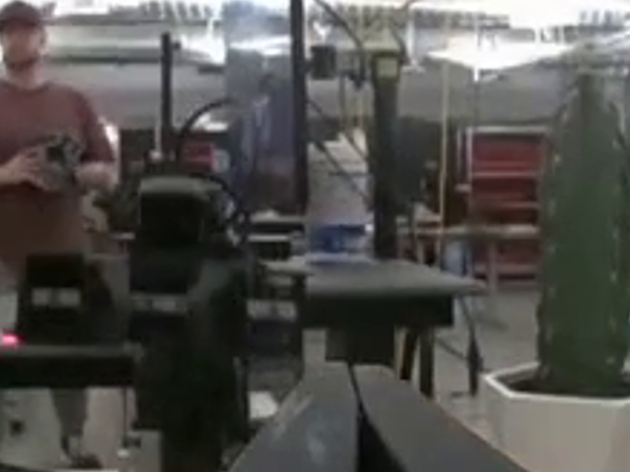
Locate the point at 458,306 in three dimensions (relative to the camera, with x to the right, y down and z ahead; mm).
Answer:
(208, 103, 1391)

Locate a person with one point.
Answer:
[27, 145]

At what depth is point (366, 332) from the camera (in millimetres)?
1357

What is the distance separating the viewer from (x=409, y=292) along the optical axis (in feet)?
4.301

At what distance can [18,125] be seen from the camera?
2678 millimetres

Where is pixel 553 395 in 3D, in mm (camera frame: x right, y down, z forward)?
(164, 111, 661)

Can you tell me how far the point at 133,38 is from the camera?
455.9cm

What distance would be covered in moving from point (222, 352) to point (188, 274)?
0.057m

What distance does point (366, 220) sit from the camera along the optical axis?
1722 millimetres

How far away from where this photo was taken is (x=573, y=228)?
691mm

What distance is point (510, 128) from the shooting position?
453.6 centimetres

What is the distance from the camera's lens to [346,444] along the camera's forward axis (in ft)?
0.274
